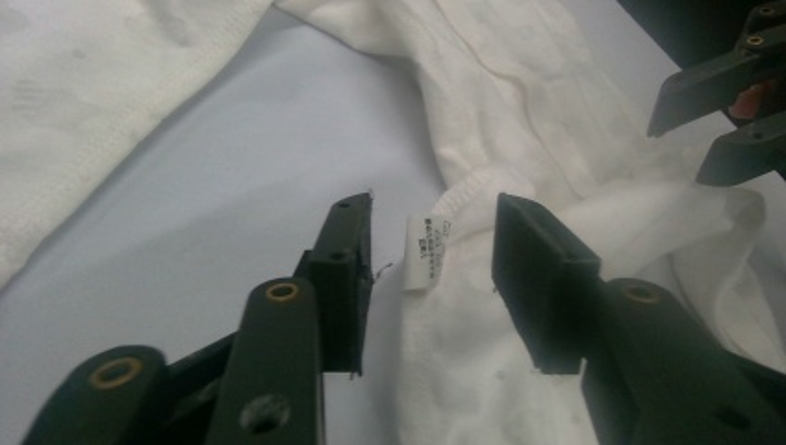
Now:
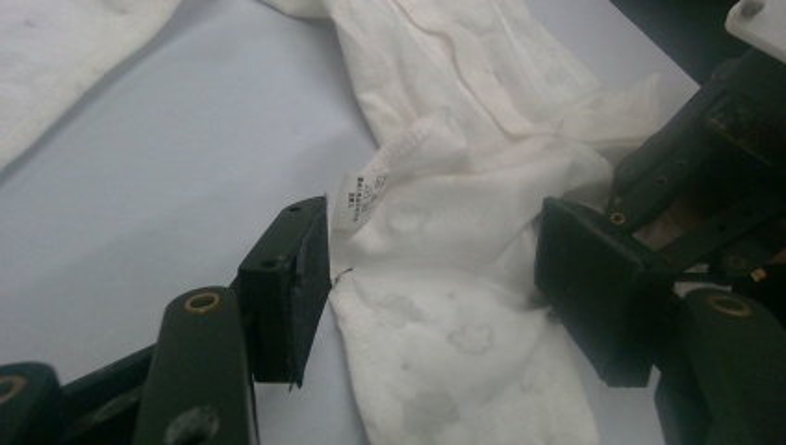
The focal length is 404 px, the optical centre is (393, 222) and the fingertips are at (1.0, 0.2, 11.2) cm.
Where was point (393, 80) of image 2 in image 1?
[474, 133]
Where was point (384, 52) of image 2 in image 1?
[468, 103]
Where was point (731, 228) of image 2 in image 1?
out of view
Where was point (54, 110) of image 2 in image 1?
[103, 164]
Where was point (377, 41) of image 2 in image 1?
[462, 90]
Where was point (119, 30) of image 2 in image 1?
[180, 66]
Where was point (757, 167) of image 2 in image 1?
out of view
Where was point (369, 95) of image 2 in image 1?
[449, 150]
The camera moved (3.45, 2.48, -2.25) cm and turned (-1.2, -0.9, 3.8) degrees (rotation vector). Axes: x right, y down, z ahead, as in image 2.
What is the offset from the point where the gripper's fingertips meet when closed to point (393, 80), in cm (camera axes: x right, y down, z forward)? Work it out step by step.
In image 1: (474, 133)
Lens distortion: small
Without the rotation = (474, 133) rotated by (1.2, 0.9, -3.8) degrees = (475, 118)
Parallax in x = 475 - 393 = 82 px
Pixels from centre = 475 - 393 = 82 px
Depth = (focal length * move right - pixels from centre * move ahead) / parallax = (404 * 3.45 - 82 * (-2.25)) / 82 = (1393.8 - (-184.5)) / 82 = 1578.3 / 82 = 19.2 cm
Right of the camera = (x - centre x) * depth / focal length = (393 - 393) * 19.2 / 404 = 0.0 cm
Down from the camera = (y - centre y) * depth / focal length = (80 - 222) * 19.2 / 404 = -6.7 cm
From the fingertips = (right, down, depth) - fingertips = (0.0, -6.7, 19.2) - (1.0, 0.2, 11.2) = (-1.0, -6.9, 8.0) cm
Between the fingers? no
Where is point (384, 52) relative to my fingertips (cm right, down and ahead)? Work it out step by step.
In image 1: (468, 103)
Lens distortion: small
Without the rotation = (468, 103) rotated by (1.2, 0.9, -3.8) degrees = (467, 88)
Parallax in x = 467 - 384 = 83 px
Pixels from centre = 467 - 393 = 74 px
Depth = (focal length * move right - pixels from centre * move ahead) / parallax = (404 * 3.45 - 74 * (-2.25)) / 83 = (1393.8 - (-166.5)) / 83 = 1560.3 / 83 = 18.8 cm
Right of the camera = (x - centre x) * depth / focal length = (384 - 393) * 18.8 / 404 = -0.4 cm
Down from the camera = (y - centre y) * depth / focal length = (52 - 222) * 18.8 / 404 = -7.9 cm
From the fingertips = (right, down, depth) - fingertips = (-0.4, -7.9, 18.8) - (1.0, 0.2, 11.2) = (-1.4, -8.1, 7.6) cm
Between the fingers? no
